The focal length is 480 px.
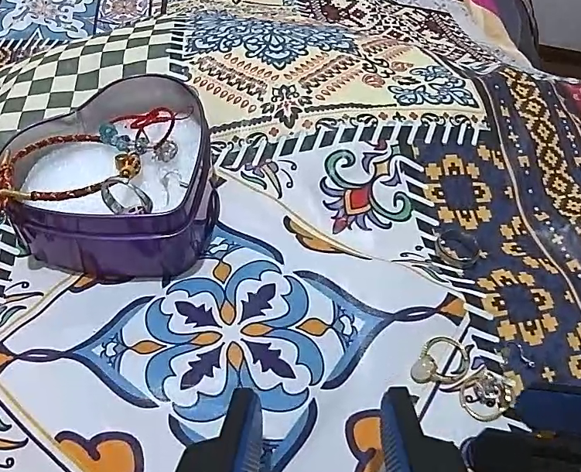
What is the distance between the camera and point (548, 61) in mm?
1703

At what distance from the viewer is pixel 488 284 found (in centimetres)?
19.8

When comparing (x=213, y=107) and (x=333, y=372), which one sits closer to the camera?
(x=333, y=372)

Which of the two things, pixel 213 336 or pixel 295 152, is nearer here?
pixel 213 336

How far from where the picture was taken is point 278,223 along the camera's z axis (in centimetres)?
21.5

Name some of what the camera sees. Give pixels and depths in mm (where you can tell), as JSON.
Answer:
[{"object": "dark ring", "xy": [458, 247]}, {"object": "purple heart-shaped tin", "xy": [106, 219], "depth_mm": 163}]

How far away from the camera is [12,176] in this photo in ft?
0.58

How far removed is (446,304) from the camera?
18.7 centimetres

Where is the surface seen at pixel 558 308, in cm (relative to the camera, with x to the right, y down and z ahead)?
(12.5, 3.2, 19.5)

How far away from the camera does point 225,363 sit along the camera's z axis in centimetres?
16.0

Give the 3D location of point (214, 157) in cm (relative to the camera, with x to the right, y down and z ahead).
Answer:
(-3.9, -4.1, 24.0)

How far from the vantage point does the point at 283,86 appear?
0.827 feet

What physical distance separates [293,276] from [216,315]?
3.5 cm

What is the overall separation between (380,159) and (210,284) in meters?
0.11

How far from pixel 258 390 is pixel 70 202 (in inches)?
3.91

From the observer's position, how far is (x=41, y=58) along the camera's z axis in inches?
10.62

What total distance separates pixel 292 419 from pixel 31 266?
0.13 m

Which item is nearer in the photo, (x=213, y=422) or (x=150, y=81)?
(x=213, y=422)
